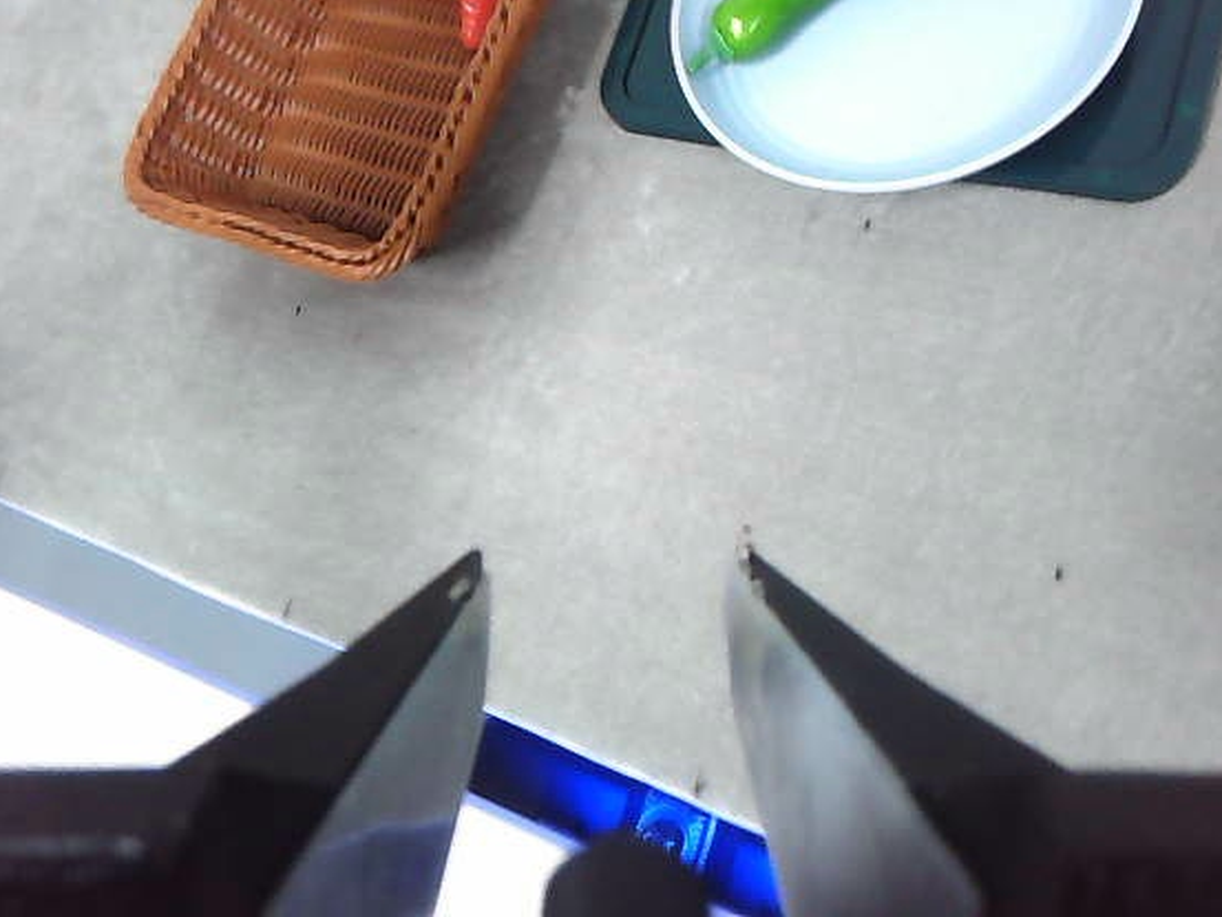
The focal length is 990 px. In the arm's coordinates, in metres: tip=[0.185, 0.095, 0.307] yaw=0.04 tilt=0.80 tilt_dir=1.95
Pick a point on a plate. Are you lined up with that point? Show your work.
Plate: pixel (993, 80)
Spot straight below the gripper: (850, 727)
Offset right in the picture ≈ 0.084 m
Offset up in the picture ≈ 0.263 m
Picture right, in the arm's axes = (cos(yaw), sin(yaw)) = (cos(0.04), sin(0.04)) = (0.999, 0.040)
Picture up, in the arm's axes = (-sin(yaw), cos(yaw)) = (-0.040, 0.999)
Move = offset right × picture right + offset up × picture up = 0.084 × (0.999, 0.040) + 0.263 × (-0.040, 0.999) = (0.073, 0.266) m
Target = tip + move = (0.185, 0.095) + (0.073, 0.266) = (0.258, 0.361) m
Distance to move = √(0.073² + 0.266²) = 0.276 m
Lined up (within 0.02 m)? 0.276 ≥ 0.02, so no
